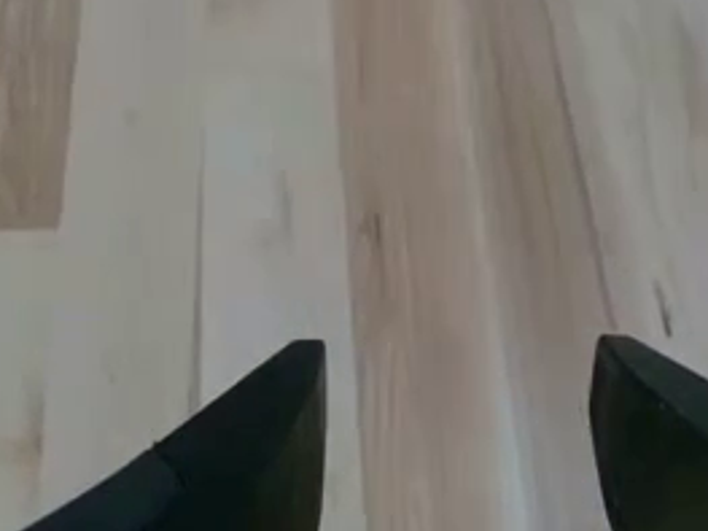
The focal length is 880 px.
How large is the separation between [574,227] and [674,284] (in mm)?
35

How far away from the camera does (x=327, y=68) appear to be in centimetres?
29.9

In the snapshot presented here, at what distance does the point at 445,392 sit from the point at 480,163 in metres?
0.077

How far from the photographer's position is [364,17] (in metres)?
0.308

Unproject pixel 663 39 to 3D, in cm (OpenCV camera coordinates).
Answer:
(10.9, -8.0, 30.3)

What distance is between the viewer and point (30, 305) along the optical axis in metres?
0.264

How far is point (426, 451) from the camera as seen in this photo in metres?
0.246

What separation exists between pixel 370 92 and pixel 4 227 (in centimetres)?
12.5

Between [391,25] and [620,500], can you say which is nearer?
[620,500]

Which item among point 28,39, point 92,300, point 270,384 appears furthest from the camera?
point 28,39

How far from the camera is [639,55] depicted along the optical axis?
0.301 meters

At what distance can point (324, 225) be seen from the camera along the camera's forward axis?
27.5 centimetres

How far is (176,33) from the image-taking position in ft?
1.000

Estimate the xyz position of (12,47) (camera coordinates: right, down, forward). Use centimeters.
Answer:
(-11.8, -7.5, 30.3)

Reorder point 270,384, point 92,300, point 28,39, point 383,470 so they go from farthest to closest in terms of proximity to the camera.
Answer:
point 28,39 > point 92,300 > point 383,470 > point 270,384

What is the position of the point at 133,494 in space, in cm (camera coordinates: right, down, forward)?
(-1.7, 1.7, 6.7)

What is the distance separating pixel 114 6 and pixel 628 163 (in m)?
0.186

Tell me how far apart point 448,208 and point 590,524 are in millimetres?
102

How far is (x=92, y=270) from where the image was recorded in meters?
0.268

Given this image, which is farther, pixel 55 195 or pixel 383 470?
pixel 55 195

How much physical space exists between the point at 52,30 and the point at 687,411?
0.278 m

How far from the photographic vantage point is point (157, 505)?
2.58 inches

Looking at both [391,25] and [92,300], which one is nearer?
[92,300]
